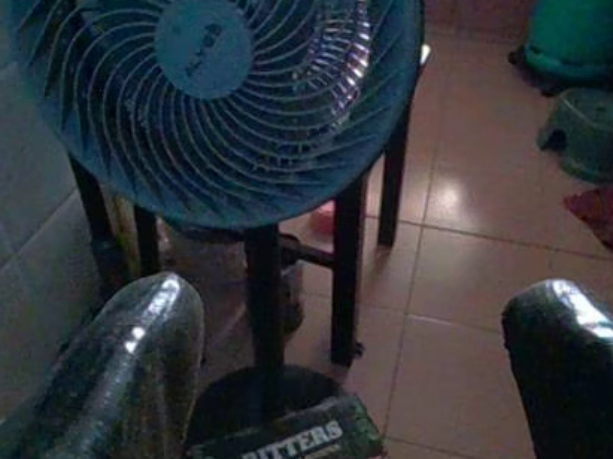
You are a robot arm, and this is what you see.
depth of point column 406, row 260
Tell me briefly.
It's 115.2 cm away.
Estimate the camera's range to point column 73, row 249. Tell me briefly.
The camera is 90.6 cm from point column 73, row 249.
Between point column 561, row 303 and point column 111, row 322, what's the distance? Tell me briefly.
approx 6.1 cm
